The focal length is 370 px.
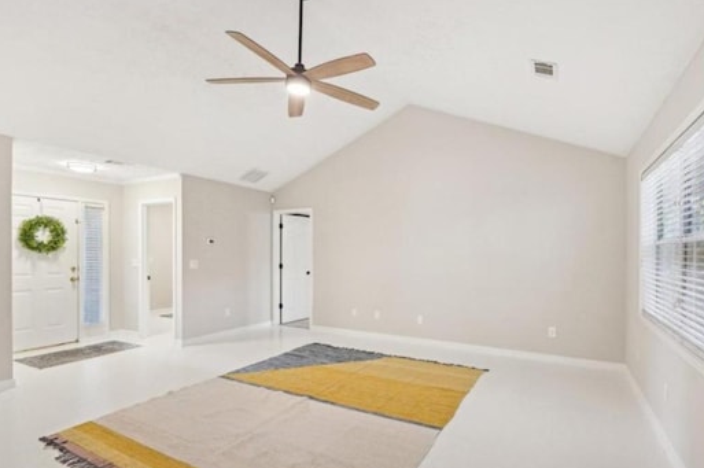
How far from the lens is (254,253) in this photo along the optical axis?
651cm

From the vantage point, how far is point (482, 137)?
194 inches

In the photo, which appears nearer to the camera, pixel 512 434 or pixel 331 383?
pixel 512 434

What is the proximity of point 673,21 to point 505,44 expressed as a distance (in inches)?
37.0

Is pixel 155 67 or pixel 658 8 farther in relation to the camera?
pixel 155 67

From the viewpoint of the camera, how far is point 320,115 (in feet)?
16.4

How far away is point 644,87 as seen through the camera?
2.52 m

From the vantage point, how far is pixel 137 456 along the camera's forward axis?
7.87ft

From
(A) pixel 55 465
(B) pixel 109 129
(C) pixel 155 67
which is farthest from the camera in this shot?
(B) pixel 109 129

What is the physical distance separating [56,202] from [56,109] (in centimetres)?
259

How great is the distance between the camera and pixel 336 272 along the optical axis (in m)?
6.07

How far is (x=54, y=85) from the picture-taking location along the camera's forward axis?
3.32 meters

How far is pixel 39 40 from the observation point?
9.42ft

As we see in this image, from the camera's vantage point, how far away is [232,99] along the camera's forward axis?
417cm

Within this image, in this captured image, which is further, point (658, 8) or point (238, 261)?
point (238, 261)

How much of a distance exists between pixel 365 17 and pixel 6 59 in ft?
8.92

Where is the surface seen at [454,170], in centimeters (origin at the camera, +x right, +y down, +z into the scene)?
(143, -86, 513)

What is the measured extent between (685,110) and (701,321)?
1254 mm

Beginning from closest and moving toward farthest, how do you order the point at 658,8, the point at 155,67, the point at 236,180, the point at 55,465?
the point at 658,8, the point at 55,465, the point at 155,67, the point at 236,180

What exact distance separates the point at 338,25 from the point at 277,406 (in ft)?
10.9

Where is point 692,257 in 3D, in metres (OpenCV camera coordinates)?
(2.04, 0.14, 2.14)

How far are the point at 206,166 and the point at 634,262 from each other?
5349 mm

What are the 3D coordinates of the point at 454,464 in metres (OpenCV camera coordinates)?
(0.66, 1.48, 2.28)
